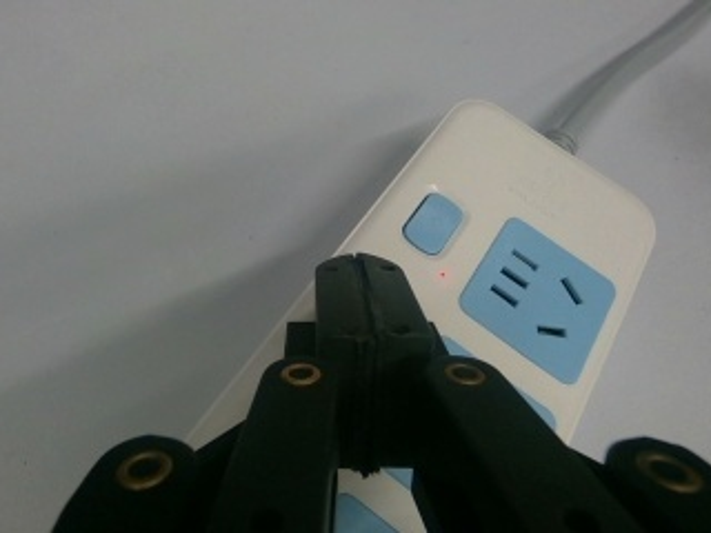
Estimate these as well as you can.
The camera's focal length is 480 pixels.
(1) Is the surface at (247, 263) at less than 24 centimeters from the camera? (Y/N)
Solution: Y
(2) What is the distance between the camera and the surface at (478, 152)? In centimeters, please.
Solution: 14.3 centimeters
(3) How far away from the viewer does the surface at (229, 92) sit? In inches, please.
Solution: 6.6 inches
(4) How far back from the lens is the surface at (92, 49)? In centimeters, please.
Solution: 16.0 centimeters
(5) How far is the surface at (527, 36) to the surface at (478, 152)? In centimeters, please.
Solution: 10.3 centimeters
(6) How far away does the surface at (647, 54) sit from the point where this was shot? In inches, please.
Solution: 8.9 inches
